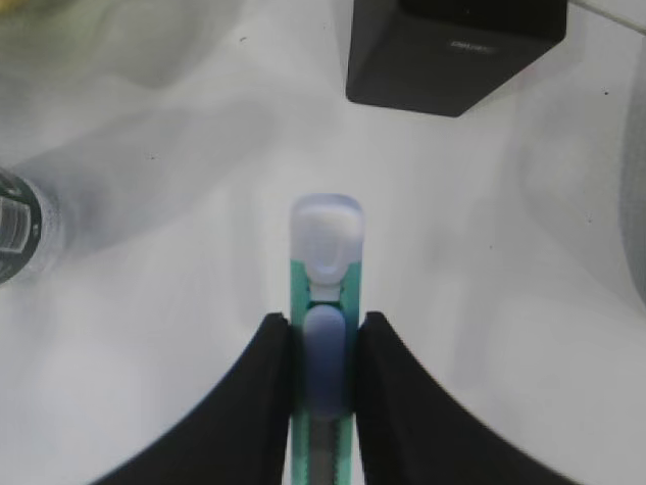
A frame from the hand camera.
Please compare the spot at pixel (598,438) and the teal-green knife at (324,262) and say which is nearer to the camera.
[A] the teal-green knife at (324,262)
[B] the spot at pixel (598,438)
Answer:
[A]
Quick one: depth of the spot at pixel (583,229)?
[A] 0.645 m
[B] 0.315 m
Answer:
[B]
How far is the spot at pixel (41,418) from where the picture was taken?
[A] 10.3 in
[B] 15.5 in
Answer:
[A]
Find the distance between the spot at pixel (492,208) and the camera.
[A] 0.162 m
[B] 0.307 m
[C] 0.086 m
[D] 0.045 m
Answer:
[B]
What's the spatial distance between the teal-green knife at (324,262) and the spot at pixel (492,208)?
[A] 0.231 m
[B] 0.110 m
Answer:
[A]
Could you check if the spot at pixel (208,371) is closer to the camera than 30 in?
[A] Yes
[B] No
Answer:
[A]
